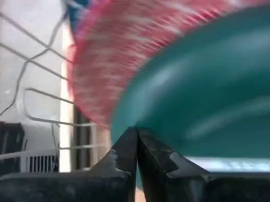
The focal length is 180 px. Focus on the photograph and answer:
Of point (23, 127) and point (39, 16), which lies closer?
point (23, 127)

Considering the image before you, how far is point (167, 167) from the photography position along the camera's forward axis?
0.06 m

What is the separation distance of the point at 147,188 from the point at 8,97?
1351 millimetres

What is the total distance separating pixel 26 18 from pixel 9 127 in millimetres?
833

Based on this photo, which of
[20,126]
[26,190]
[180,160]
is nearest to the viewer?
[26,190]

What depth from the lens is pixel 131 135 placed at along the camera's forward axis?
9.2 cm

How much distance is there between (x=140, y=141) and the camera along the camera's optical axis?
0.09 metres

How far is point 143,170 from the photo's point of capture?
8.7 centimetres

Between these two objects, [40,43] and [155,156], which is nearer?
[155,156]

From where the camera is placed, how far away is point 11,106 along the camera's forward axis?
1.12 metres

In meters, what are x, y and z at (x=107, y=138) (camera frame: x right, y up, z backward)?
(-0.036, -0.049, -0.233)

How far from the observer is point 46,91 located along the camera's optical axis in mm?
1137

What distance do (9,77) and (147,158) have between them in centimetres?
139.7

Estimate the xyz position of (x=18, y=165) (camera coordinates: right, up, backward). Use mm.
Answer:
(-671, -371, -986)

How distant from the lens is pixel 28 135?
1071 millimetres

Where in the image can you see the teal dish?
(175, 129)

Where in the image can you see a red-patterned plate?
[124,56]

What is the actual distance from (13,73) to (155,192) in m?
1.41

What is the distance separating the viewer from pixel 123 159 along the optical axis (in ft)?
0.21
